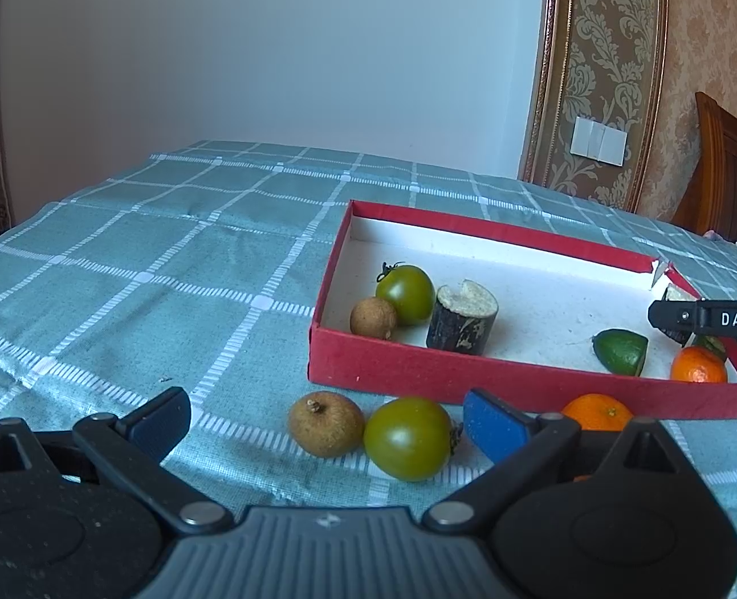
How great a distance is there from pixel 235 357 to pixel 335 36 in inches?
29.85

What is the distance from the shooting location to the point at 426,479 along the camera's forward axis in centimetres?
15.5

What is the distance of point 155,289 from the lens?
9.96 inches

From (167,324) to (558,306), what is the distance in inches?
10.72

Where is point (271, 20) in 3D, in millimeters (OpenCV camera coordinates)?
(-180, -554, 697)

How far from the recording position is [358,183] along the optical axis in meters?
0.521

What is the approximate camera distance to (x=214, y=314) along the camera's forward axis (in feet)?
0.793

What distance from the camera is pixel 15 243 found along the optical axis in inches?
11.05

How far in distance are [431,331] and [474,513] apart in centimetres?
16.8

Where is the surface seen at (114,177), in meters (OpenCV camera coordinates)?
(-0.323, -0.157, 0.458)

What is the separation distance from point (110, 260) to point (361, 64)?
2.255 ft

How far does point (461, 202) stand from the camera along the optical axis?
0.515 m

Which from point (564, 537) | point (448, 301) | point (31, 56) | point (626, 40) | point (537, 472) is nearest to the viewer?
point (564, 537)

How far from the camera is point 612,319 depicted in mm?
300

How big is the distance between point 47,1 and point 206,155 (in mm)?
615

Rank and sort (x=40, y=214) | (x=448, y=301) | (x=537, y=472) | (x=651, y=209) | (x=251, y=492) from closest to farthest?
(x=537, y=472) < (x=251, y=492) < (x=448, y=301) < (x=40, y=214) < (x=651, y=209)

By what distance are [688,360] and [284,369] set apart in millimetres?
249

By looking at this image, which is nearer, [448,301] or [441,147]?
[448,301]

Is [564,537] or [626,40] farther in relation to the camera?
[626,40]

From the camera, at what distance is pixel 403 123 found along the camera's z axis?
83.7 cm

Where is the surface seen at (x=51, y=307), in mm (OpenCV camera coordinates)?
(-199, 6, 214)

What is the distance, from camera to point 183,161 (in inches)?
20.95

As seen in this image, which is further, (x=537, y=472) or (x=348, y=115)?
(x=348, y=115)
